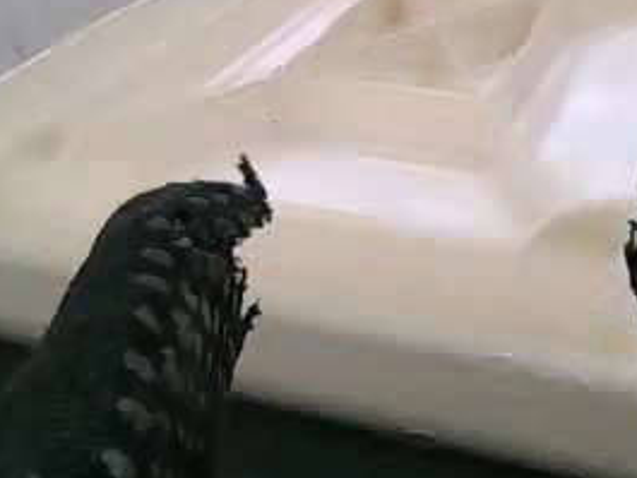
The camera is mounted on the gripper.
### Figure out whether the surface at (419,455) or the surface at (195,313) is nearer the camera.
surface at (195,313)

### What's the camera's distance to the surface at (68,378)? (in m) Digits only.
0.069

### Distance of the surface at (215,248) from camera < 0.19m?
Yes

### Camera-wise, the surface at (155,219) or the surface at (465,351), which is closer?
surface at (155,219)

### Along the viewing direction, how far away is the surface at (354,56)? (in m) Digits only.
0.393

### Now find how far the surface at (354,56) is from the surface at (215,248). (in m) Digits only.
0.316

